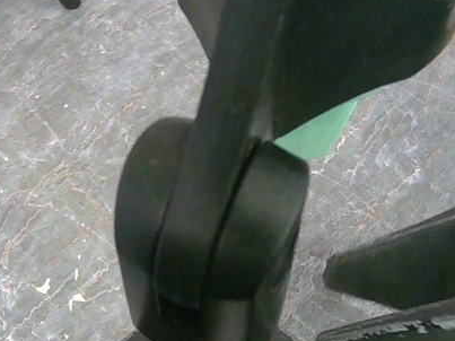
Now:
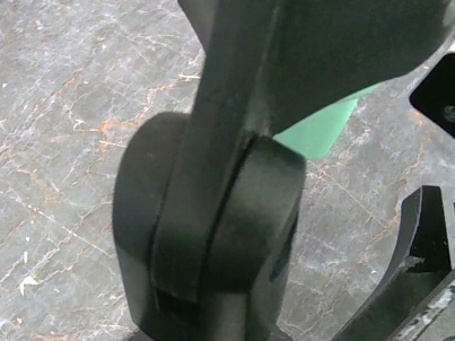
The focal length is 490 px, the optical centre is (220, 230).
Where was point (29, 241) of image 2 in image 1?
[81, 259]
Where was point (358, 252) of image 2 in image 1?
hidden
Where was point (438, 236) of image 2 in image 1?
moved
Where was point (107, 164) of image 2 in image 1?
hidden
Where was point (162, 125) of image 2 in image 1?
on the gripper
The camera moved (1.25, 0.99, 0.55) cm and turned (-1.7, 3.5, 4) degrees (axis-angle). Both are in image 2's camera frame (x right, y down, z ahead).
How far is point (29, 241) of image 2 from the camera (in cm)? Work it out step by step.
In image 1: (81, 259)
Lens distortion: small
Without the rotation = (81, 259) rotated by (1.7, -3.5, -4) degrees = (50, 256)
Disparity in x = 50 - 29 = 21 px
Pixels from centre = 50 - 220 = -170 px
Depth = (focal length * move right - pixels from centre * move ahead) / disparity = (490 * 1.25 - (-170) * 0.55) / 21 = (612.5 - (-93.5)) / 21 = 706 / 21 = 33.6 cm
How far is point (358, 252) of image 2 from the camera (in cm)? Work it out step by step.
In image 1: hidden, so can't triangulate
Depth ≈ 35.1 cm
